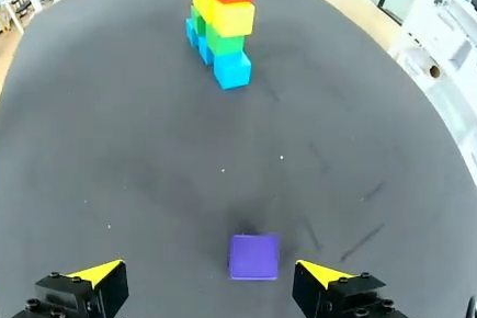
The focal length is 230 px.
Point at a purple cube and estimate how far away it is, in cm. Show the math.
Location: (256, 256)
Edge pixels: (229, 257), (279, 257)
Span in pixels = 279 - 229 = 50 px
Physical span ≈ 3.2 cm
Distance = focal length × physical span / span in pixels = 230 × 3.2 / 50 = 14.7 cm
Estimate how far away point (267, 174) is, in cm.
19.7
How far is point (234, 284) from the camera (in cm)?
16.4
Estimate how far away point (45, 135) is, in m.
0.21
